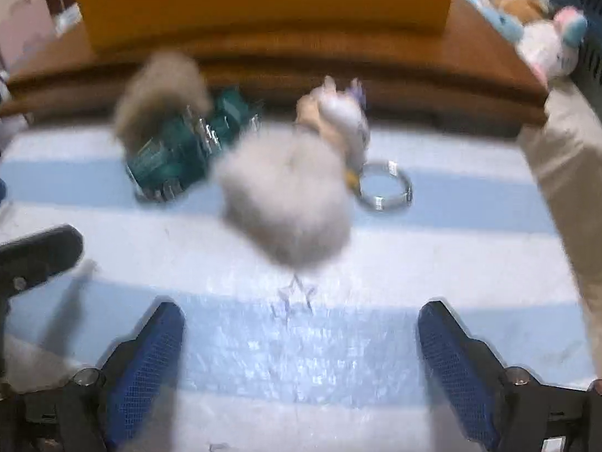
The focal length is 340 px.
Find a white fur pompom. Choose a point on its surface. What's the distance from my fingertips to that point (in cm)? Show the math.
Where the fingertips would meet: pixel (303, 309), depth ~ 12.9 cm
White fur pompom: pixel (287, 196), depth ~ 11.7 cm
Ahead = object depth - fingertip depth = 11.7 - 12.9 = -1.2 cm
Right of the fingertips ~ -0.6 cm
Down from the fingertips ~ -4.3 cm
Distance = sqrt(ahead**2 + right**2 + down**2) = sqrt((-1.2)**2 + (-0.6)**2 + (-4.3)**2) = 4.5 cm
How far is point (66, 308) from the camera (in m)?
0.116
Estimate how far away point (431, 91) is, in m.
0.164
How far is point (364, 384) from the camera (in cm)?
10.3
